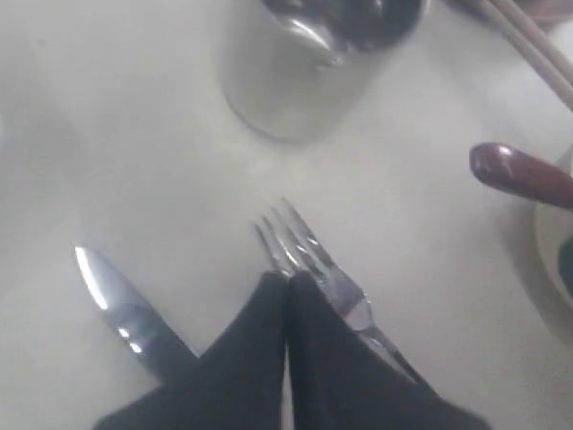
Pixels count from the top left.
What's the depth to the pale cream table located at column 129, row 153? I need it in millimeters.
about 214 millimeters
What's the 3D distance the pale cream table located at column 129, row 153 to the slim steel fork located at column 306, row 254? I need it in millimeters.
about 92 millimeters
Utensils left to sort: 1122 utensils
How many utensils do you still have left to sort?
I have 1122 utensils left to sort.
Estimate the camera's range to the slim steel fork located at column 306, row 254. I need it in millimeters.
about 213 millimeters
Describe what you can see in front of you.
I see a pale tabletop with a metal fork and a knife lying on it, and dark gripper fingers reaching in from the bottom. A shiny metallic container stands near the top. On the right are a dark red handle, part of a round dish or bowl, and some thin sticks in the corner.
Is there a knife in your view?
Yes, there is a shiny metal knife lying on the surface.
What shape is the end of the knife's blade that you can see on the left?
The end of the blade is narrow and tapers to a rounded point.
